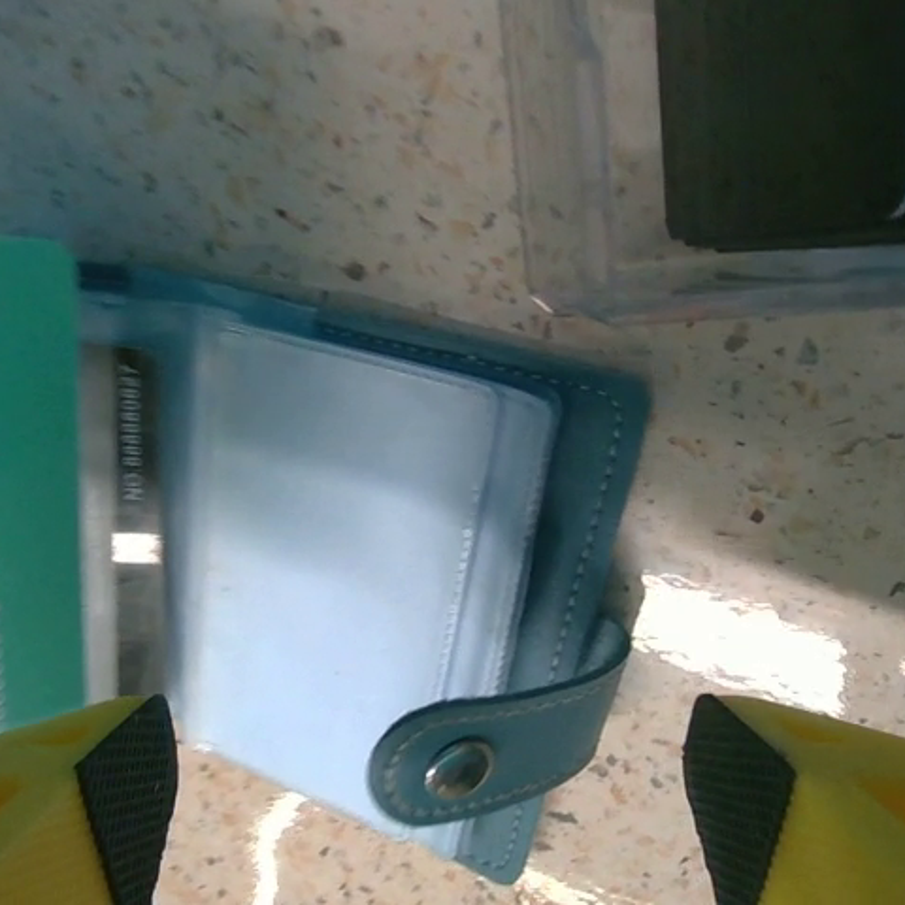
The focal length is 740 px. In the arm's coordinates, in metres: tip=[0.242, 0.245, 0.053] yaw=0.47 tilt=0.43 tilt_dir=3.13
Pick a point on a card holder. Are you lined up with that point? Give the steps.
Card holder: pixel (447, 772)
Where the gripper would land: (438, 722)
Gap right in the image ≈ 0.001 m
Gap up in the image ≈ -0.009 m
Image right, in the arm's axes = (cos(yaw), sin(yaw)) = (cos(0.47), sin(0.47)) = (0.892, 0.453)
Image up, in the arm's axes = (-sin(yaw), cos(yaw)) = (-0.453, 0.892)
Move = gap right × image right + gap up × image up = 0.001 × (0.892, 0.453) + (-0.009) × (-0.453, 0.892) = (0.005, -0.008) m
New position = tip + move = (0.242, 0.245) + (0.005, -0.008) = (0.247, 0.237) m
Distance to move = √(0.005² + (-0.008)²) = 0.009 m
Lined up (within 0.02 m)? 0.009 < 0.02, so yes
